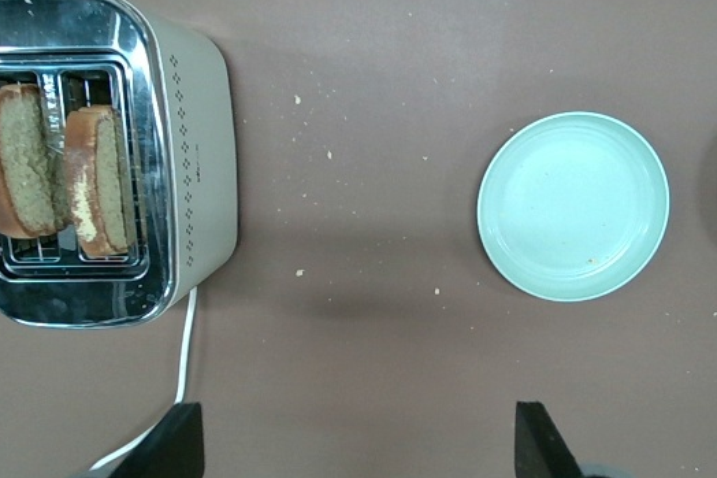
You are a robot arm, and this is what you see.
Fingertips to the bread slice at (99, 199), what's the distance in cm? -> 26.6
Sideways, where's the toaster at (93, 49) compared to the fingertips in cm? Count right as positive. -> -19.9
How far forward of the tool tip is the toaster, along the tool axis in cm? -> 21.6
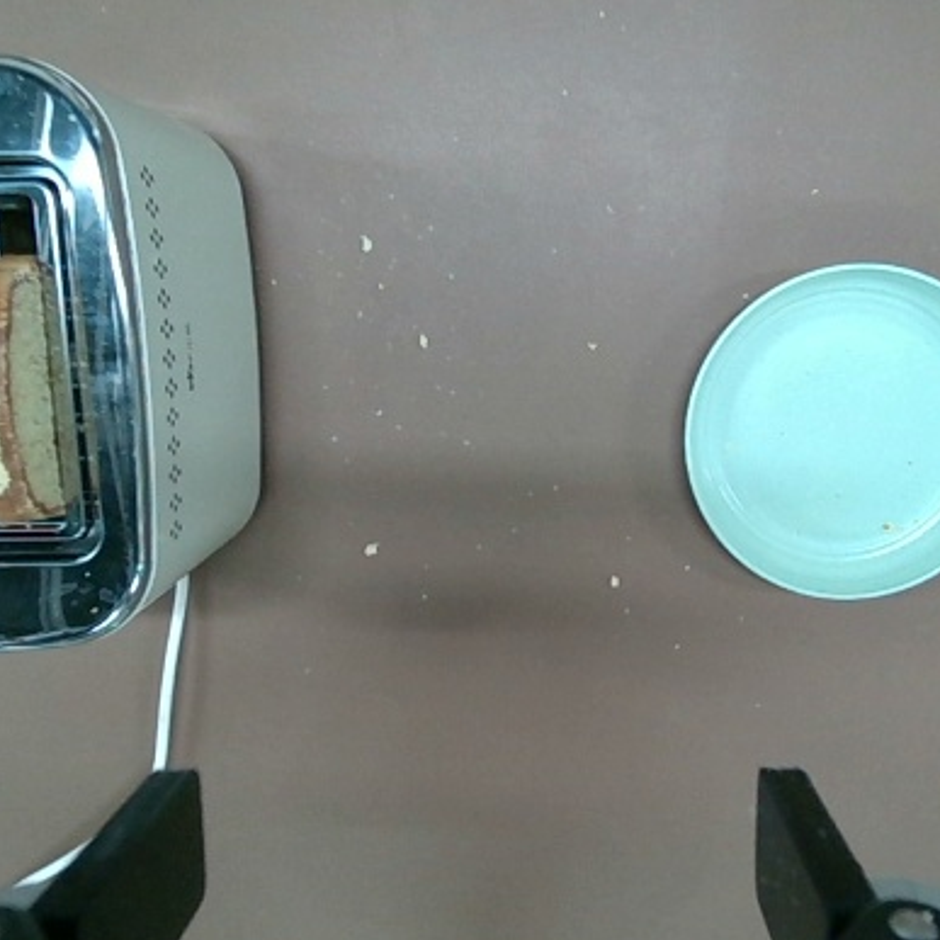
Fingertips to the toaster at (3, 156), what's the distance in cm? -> 33.4
